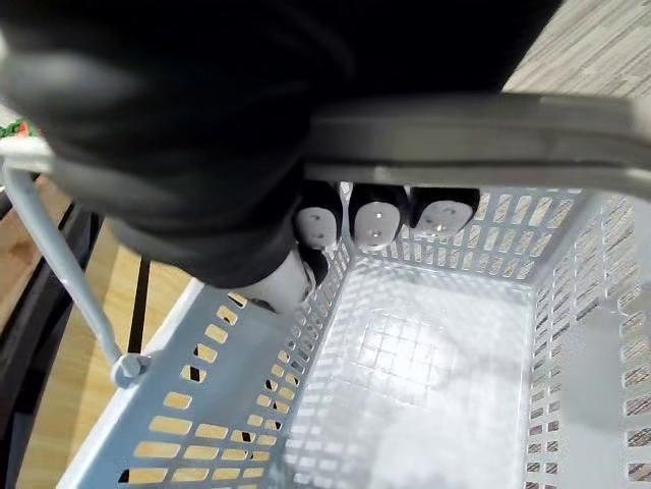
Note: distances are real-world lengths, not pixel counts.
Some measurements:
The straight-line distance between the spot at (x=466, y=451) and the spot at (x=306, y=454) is 14.2 cm.
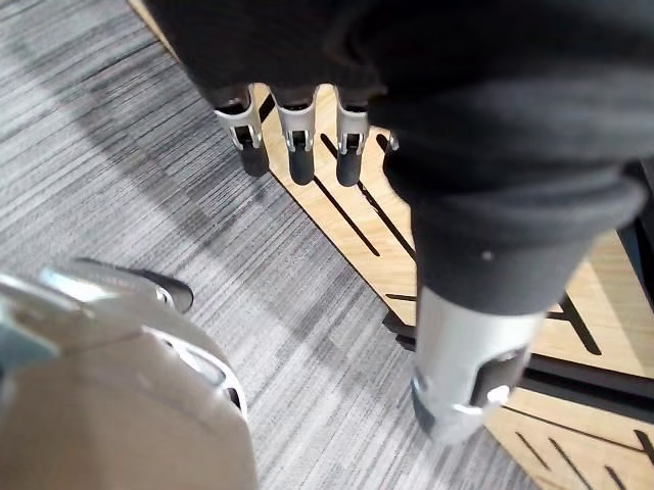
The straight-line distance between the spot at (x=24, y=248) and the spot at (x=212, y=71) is 63.5 cm.
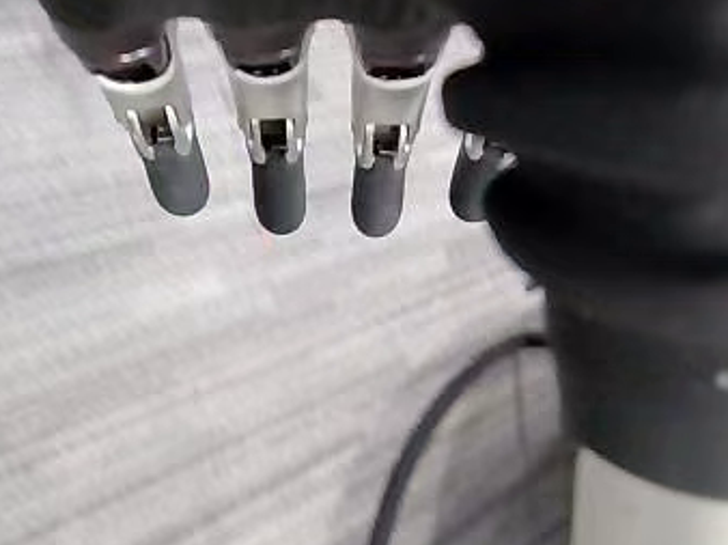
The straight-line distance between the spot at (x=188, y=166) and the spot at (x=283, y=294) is 51.9 cm.
